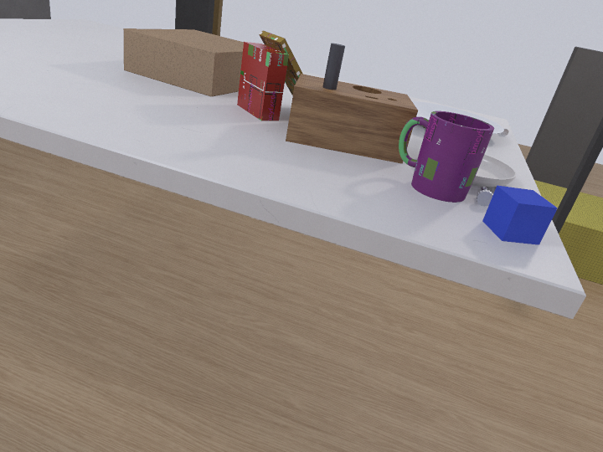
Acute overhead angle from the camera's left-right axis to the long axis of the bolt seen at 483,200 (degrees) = 72
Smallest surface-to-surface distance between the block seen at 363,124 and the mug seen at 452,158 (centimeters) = 3.9
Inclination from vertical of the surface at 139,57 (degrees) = 0
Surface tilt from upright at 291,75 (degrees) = 41
